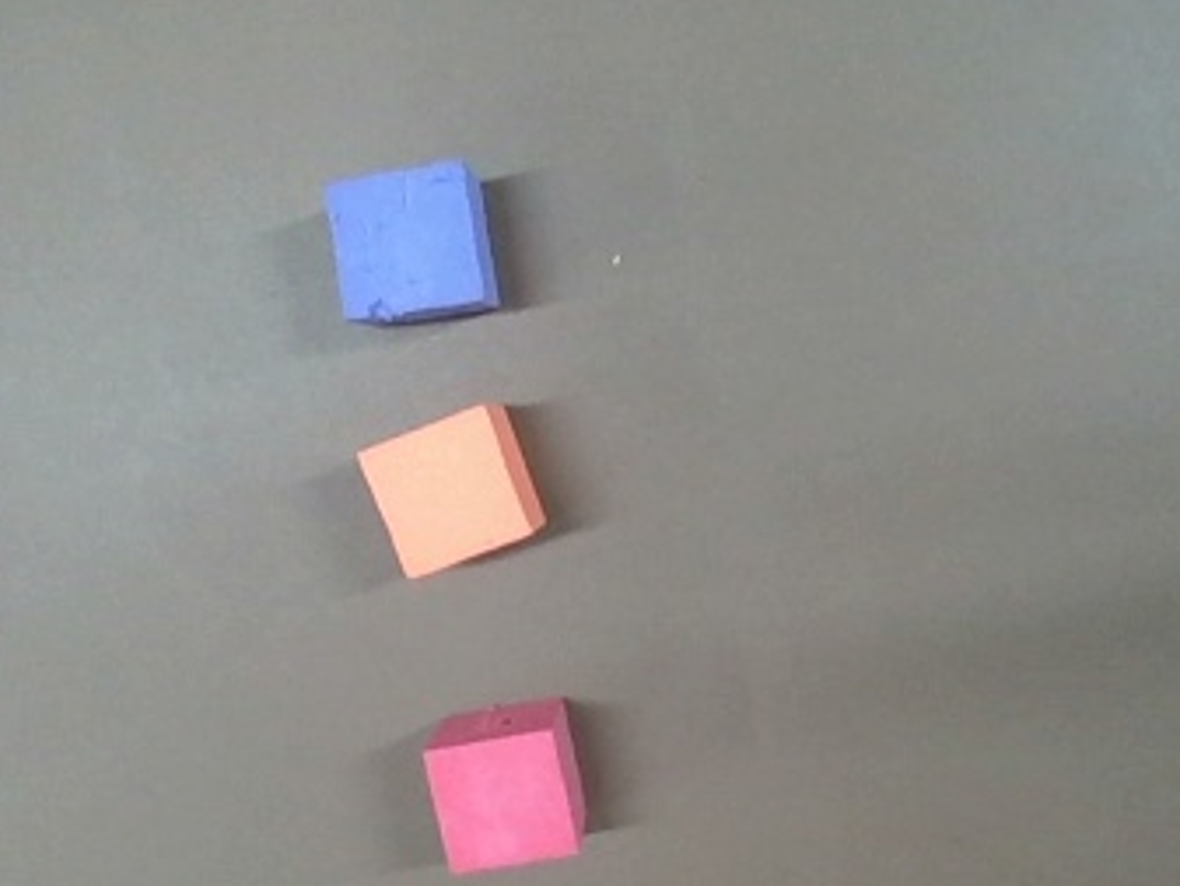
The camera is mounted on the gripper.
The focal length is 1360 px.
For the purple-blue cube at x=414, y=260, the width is 2.5 in.
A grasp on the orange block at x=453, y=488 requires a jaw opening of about 2.6 in.
